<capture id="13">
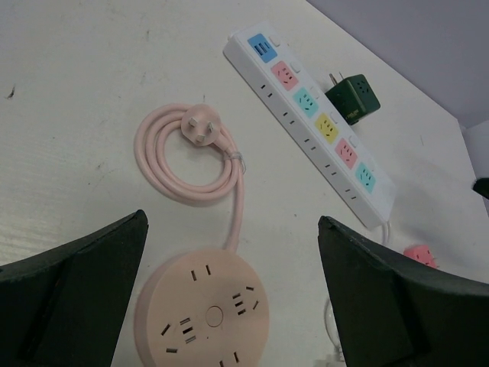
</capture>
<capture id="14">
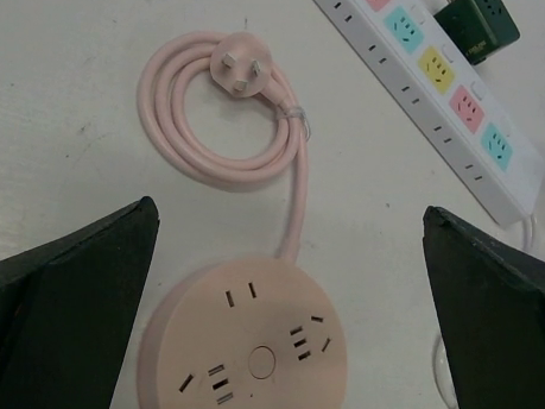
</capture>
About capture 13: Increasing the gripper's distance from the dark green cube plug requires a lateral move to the left.
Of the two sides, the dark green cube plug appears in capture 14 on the right.
